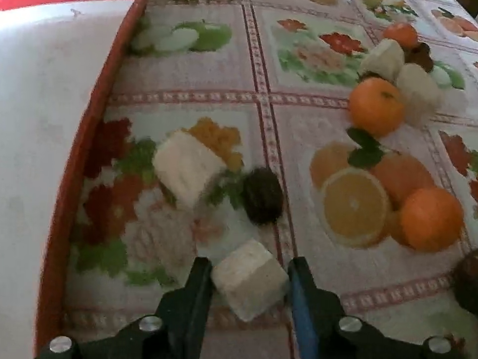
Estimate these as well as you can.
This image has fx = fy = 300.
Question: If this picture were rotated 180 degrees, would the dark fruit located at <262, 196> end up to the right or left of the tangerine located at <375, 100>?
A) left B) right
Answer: B) right

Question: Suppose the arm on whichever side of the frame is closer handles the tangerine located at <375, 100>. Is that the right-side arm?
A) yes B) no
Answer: A) yes

